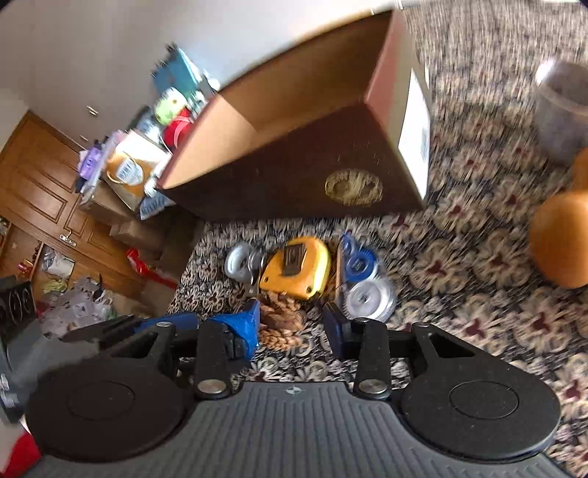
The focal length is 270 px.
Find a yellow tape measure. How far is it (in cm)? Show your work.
Location: (296, 266)
Endpoints: (290, 295), (304, 236)
Size in the image = √((304 - 290)² + (295 - 236)²) = 61 px
Actual size ≈ 5.4 cm
Depth = focal length × actual size / size in the image = 270 × 5.4 / 61 = 23.9 cm
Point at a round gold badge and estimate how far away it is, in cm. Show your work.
Location: (353, 186)
Endpoints: (324, 187), (383, 187)
Size in the image = 383 - 324 = 59 px
Actual size ≈ 4.3 cm
Depth = focal length × actual size / size in the image = 270 × 4.3 / 59 = 19.7 cm
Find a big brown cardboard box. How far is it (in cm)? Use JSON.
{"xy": [294, 176], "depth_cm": 19.4}
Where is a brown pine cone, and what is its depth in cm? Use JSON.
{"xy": [283, 320], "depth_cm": 21.2}
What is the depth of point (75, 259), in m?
1.912
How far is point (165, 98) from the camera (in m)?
0.776
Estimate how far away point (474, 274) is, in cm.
15.7
